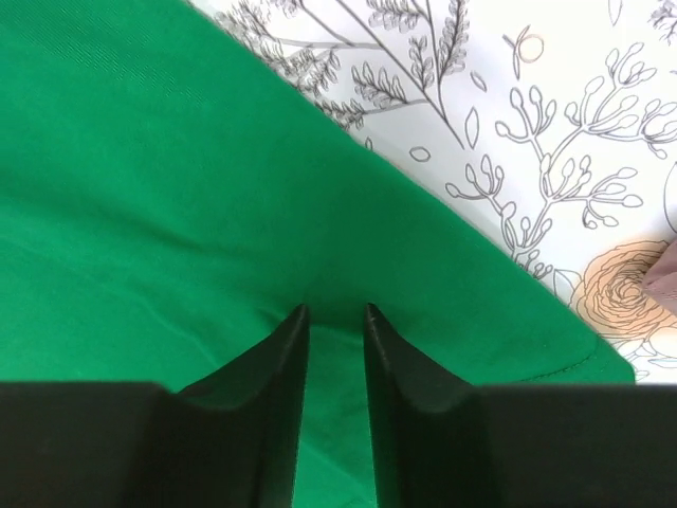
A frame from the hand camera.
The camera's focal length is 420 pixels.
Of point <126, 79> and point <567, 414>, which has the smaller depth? point <567, 414>
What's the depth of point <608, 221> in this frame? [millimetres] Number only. 133
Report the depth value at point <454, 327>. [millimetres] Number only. 150
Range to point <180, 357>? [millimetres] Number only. 175
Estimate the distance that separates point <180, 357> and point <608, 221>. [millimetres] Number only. 168
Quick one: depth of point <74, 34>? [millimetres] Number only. 125
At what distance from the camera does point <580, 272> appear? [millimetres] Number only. 141
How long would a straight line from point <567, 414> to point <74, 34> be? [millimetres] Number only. 157
